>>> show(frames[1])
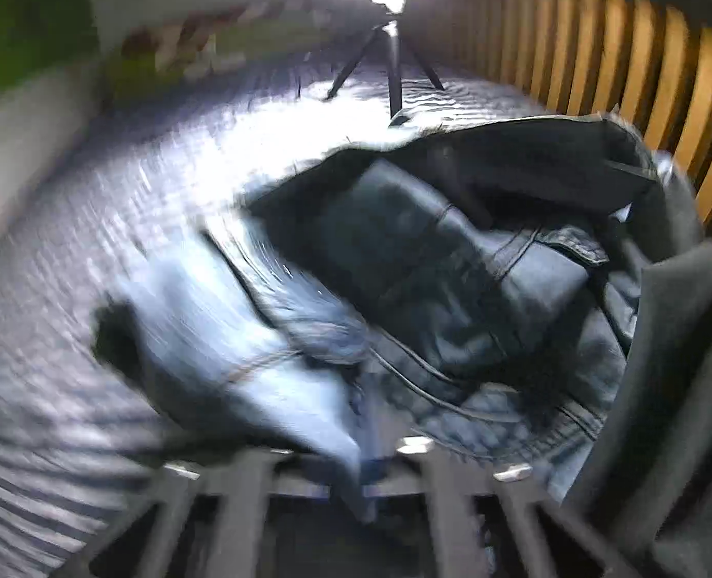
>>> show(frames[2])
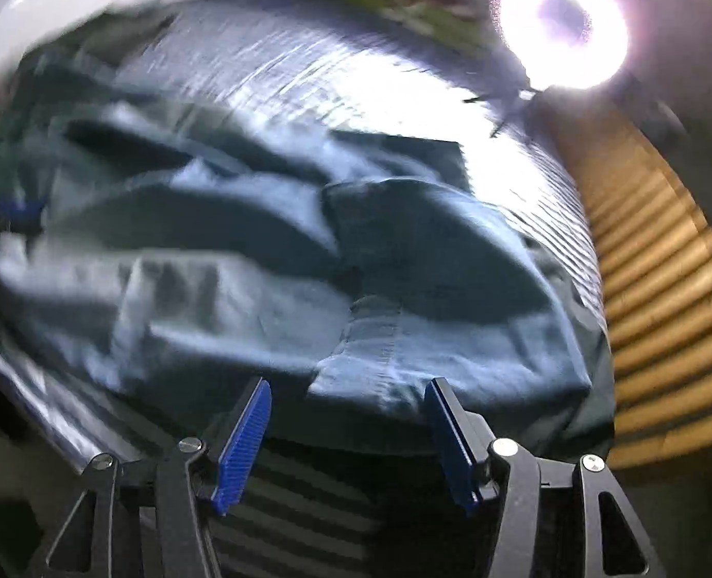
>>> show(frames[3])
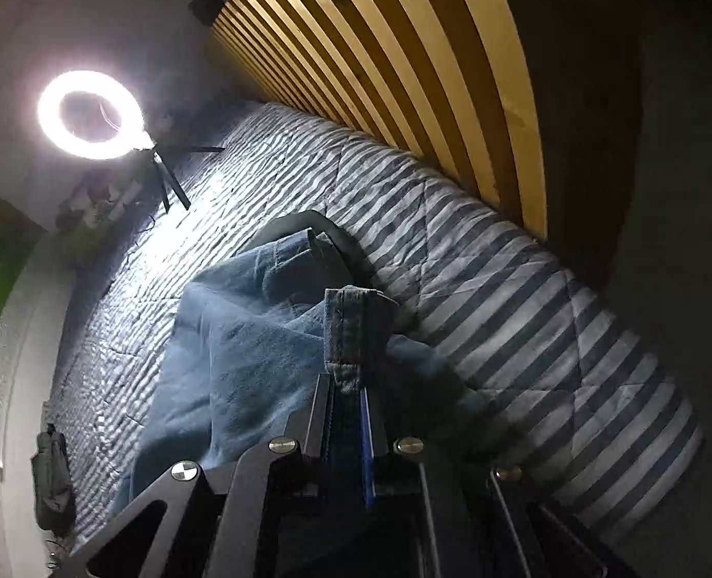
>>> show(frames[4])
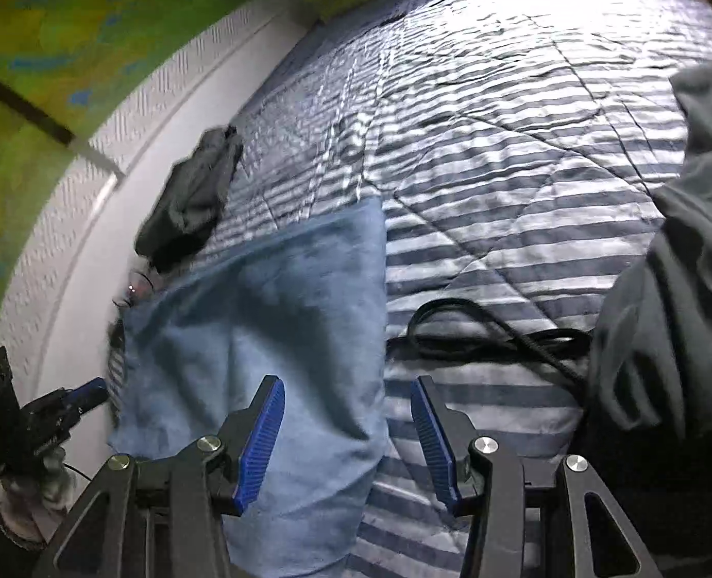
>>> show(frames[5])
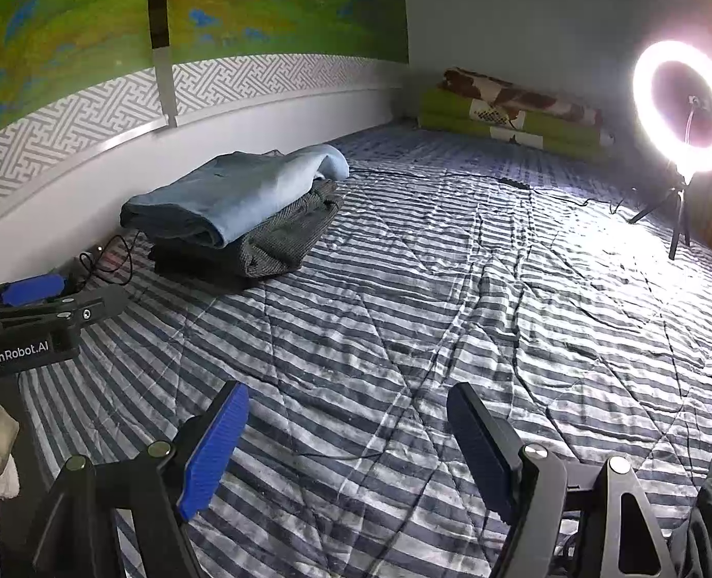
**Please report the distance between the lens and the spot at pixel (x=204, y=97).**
59.2 cm.

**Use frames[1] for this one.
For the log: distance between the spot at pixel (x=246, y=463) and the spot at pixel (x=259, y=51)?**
Somewhere around 128.3 cm.

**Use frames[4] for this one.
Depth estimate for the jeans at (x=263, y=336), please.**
It's about 22.4 cm away.

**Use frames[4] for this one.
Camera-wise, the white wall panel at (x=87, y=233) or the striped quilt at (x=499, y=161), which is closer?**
The striped quilt is closest.

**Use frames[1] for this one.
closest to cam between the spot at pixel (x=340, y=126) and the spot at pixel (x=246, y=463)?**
The spot at pixel (x=246, y=463), I think.

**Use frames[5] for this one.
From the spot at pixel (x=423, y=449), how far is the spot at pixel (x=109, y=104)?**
Approximately 77.5 cm.

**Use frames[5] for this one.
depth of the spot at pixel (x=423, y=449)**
The camera is 20.9 cm from the spot at pixel (x=423, y=449).

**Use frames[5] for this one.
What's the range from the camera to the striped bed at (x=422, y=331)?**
The striped bed at (x=422, y=331) sits about 31.2 cm away.

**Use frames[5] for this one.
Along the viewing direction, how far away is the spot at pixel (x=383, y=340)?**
Approximately 30.6 cm.

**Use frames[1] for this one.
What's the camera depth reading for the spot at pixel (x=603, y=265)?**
About 14.0 cm.

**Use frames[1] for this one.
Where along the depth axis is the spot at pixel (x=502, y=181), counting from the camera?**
The depth is 15.1 cm.

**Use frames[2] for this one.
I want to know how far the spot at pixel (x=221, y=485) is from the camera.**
I'd estimate 6.3 cm.

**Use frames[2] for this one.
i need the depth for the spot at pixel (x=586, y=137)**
62.5 cm.

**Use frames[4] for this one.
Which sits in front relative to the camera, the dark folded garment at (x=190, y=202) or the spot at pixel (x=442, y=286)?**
The spot at pixel (x=442, y=286), I think.

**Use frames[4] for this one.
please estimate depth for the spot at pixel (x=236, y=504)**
Its depth is about 5.6 cm.

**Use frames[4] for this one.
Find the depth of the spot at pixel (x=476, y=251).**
18.0 cm, roughly.

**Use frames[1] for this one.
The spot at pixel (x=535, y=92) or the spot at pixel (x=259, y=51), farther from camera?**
Probably the spot at pixel (x=259, y=51).

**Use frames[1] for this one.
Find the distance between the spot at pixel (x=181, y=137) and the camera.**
43.9 cm.

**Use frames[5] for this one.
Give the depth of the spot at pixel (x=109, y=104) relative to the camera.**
Estimated at 41.2 cm.

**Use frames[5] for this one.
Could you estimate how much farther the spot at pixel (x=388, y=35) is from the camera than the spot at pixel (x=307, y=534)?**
Something like 108.8 cm.

